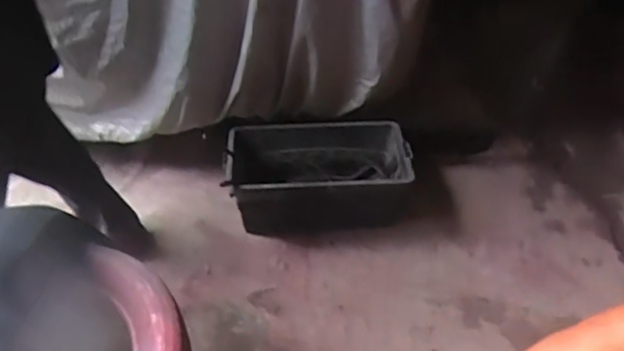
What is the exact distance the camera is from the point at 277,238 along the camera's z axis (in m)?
1.73

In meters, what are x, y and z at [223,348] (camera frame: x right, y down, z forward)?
(-0.233, 0.456, 1.449)

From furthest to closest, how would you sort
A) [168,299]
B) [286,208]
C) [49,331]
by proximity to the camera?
1. [286,208]
2. [168,299]
3. [49,331]

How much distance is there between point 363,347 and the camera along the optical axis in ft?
4.72

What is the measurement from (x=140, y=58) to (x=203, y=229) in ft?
1.84

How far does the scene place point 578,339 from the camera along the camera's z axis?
375 mm

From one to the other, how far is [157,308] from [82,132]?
1039 millimetres

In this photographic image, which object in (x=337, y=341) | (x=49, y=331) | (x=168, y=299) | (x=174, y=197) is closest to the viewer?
(x=49, y=331)

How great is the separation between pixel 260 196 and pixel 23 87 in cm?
68.2

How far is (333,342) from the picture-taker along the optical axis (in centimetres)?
146.5

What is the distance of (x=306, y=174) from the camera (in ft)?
6.28

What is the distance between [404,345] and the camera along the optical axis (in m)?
1.45

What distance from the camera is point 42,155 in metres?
1.41

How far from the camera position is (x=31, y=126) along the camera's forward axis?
4.500 feet

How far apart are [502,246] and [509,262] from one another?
54 millimetres

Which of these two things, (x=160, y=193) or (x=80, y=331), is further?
(x=160, y=193)

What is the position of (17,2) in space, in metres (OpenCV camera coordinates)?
(-0.634, -0.372, 1.181)

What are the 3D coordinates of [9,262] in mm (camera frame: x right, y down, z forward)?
(-505, 146, 915)

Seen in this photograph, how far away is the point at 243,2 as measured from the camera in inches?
60.34

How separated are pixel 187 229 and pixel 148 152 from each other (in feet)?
1.20

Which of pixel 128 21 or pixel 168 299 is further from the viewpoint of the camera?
pixel 128 21

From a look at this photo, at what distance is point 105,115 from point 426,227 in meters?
1.09

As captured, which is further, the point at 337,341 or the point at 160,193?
the point at 160,193
